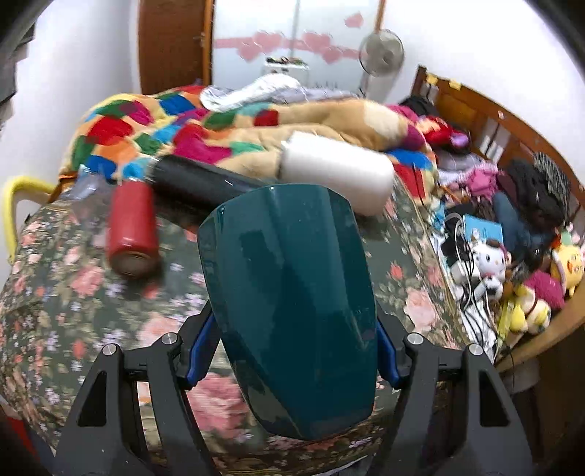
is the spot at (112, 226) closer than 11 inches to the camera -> yes
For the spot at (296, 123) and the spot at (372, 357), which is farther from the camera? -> the spot at (296, 123)
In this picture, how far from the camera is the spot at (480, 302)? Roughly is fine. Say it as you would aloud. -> sixteen inches
